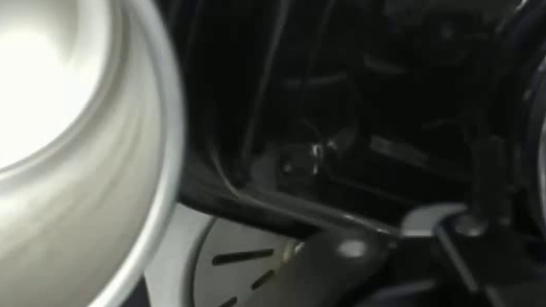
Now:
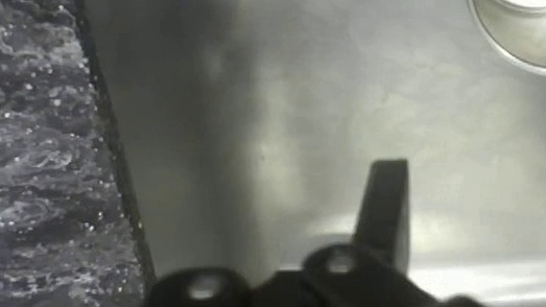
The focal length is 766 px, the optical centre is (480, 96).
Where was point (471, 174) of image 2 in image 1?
out of view
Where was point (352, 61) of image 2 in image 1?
out of view
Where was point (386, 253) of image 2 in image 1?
on the gripper
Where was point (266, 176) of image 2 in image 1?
out of view
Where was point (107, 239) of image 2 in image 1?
out of view
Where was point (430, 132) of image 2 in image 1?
out of view
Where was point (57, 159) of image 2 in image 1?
out of view
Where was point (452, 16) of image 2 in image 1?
out of view
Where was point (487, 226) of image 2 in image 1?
out of view
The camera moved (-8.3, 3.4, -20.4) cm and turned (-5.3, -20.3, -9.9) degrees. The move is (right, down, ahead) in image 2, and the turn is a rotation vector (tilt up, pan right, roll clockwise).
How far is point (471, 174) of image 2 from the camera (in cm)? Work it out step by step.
In image 1: out of view, so can't triangulate
Depth by eye ≈ 46.5 cm
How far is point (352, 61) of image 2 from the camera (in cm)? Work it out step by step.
In image 1: out of view, so can't triangulate
Depth by eye ≈ 43.3 cm
